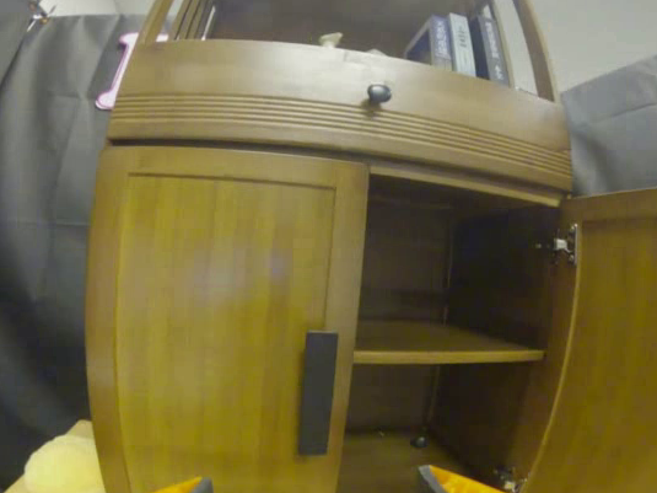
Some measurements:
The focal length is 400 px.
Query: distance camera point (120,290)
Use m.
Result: 0.409
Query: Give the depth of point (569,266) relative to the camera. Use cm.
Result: 49.5
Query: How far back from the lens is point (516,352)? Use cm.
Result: 51.3
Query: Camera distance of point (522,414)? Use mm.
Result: 524
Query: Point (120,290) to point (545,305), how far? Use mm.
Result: 595
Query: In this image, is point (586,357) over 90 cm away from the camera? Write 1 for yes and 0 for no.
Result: 0
